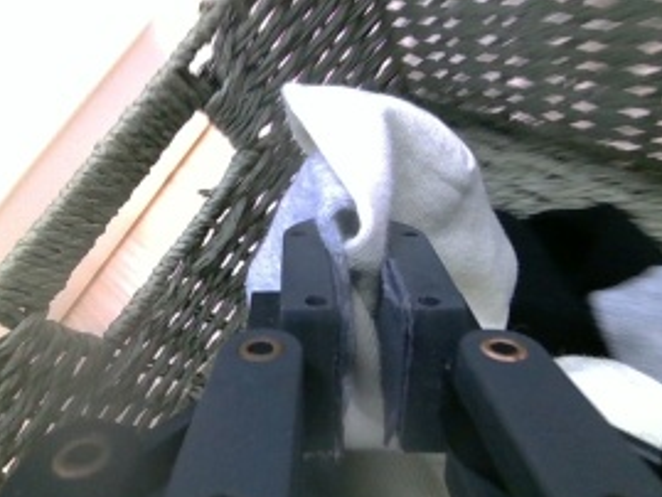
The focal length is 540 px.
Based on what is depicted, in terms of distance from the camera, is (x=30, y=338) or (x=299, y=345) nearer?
(x=299, y=345)

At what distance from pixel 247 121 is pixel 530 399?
0.14 metres

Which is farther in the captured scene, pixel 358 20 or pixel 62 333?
pixel 358 20

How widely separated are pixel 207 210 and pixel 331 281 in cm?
11.1

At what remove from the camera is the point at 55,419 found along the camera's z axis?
0.17 metres

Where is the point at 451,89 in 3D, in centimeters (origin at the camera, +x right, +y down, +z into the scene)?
(5.3, -7.0, 23.7)

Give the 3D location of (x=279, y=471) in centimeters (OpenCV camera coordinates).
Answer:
(-0.5, 2.2, 5.3)

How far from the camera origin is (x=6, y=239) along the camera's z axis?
23.2 cm

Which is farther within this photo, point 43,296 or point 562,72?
point 562,72

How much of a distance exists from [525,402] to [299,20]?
0.16 meters

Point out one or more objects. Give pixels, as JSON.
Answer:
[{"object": "dark sock", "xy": [572, 269]}]

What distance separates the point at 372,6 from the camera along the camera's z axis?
21.2cm

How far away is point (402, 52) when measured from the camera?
0.23m

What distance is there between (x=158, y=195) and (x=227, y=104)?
141 millimetres

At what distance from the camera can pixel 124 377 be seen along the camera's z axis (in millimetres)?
190

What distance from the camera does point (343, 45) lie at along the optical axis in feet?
0.68

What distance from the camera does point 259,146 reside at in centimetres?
19.0

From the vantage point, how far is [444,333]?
0.08 metres
